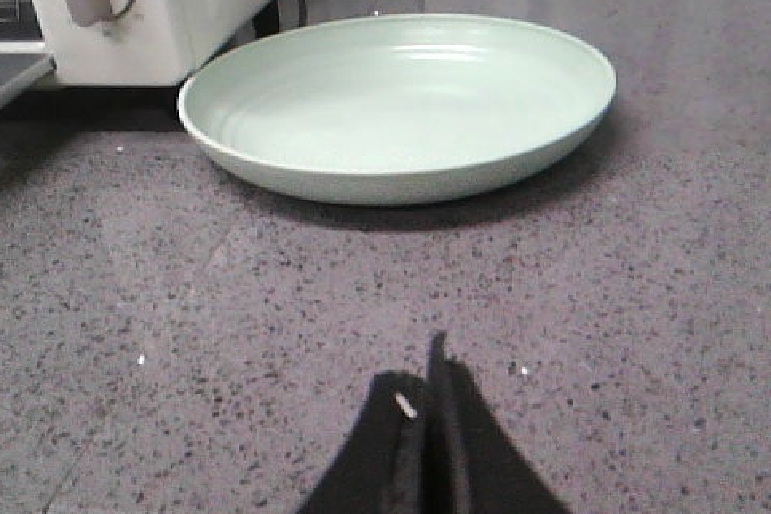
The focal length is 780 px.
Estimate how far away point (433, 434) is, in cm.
9.5
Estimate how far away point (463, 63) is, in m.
0.426
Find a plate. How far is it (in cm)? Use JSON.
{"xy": [383, 109], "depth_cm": 39.0}
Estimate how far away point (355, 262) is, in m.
0.279
